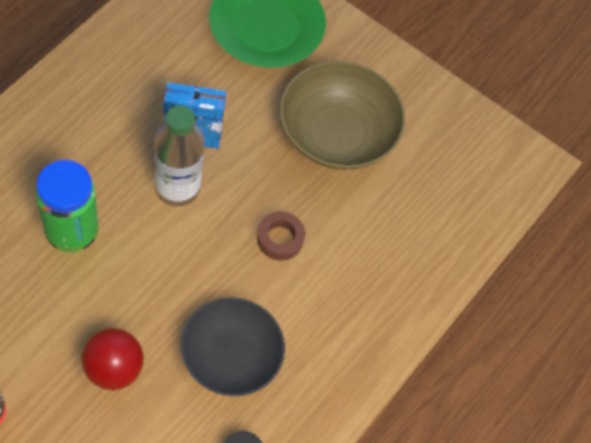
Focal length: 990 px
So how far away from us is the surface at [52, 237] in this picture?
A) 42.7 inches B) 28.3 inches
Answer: A
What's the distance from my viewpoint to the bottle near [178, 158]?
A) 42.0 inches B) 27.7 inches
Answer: A
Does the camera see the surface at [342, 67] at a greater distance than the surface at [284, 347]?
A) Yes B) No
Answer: A
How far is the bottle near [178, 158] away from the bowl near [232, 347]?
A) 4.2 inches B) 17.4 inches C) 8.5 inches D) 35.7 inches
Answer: C
